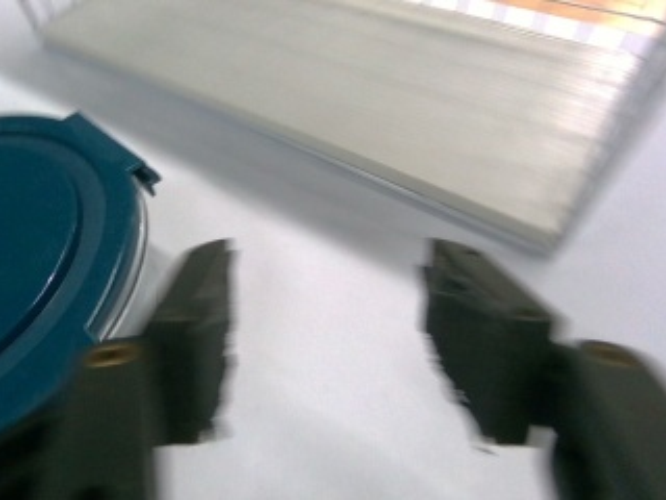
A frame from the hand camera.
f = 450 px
Prompt: Estimate depth: the spot at pixel column 633, row 67.
a) 0.269 m b) 0.129 m
Response: a) 0.269 m

Prompt: Estimate depth: the spot at pixel column 130, row 178.
a) 0.072 m b) 0.157 m
Response: b) 0.157 m

Prompt: Estimate depth: the spot at pixel column 617, row 136.
a) 0.389 m b) 0.252 m c) 0.163 m
Response: b) 0.252 m

